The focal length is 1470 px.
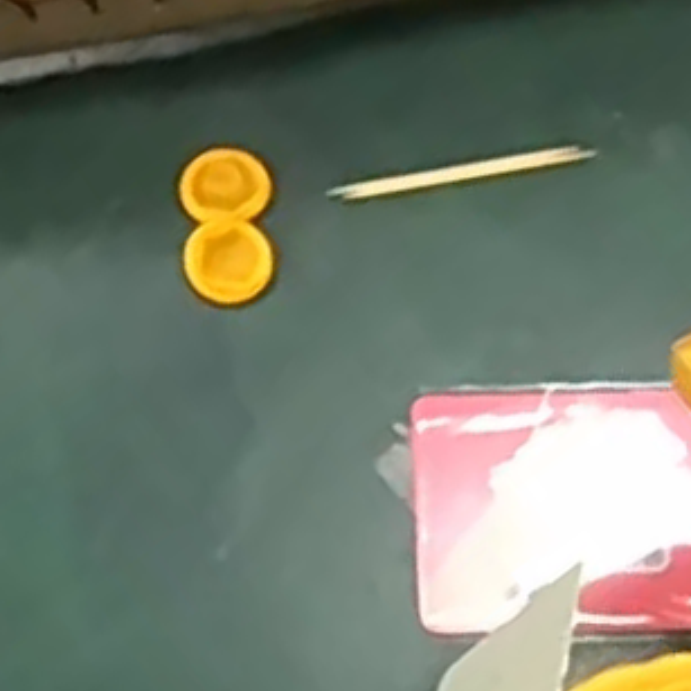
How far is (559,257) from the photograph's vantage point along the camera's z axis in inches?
13.87

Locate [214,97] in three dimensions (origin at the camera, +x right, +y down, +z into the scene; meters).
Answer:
(-0.033, -0.063, 0.368)

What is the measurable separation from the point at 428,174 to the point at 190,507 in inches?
3.93

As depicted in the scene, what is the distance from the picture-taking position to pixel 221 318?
0.346 metres

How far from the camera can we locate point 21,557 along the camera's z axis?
1.074 feet

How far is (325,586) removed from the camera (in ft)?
1.070

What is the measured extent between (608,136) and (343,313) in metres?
0.082

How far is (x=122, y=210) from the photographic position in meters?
0.358

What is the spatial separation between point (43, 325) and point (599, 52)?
154 millimetres

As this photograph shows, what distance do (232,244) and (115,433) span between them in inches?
2.06

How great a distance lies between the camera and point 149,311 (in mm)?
348

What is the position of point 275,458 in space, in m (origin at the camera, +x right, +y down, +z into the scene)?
(-0.016, 0.026, 0.336)

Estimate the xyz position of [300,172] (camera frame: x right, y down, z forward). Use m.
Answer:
(-0.011, -0.043, 0.359)

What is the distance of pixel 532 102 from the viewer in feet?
1.198

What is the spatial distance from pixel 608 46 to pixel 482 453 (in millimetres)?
112

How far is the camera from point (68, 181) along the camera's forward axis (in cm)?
36.2

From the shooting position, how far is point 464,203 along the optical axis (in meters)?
0.357

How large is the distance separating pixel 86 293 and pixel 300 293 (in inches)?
2.02

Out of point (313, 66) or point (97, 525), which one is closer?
point (97, 525)

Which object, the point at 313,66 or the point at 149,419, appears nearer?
the point at 149,419
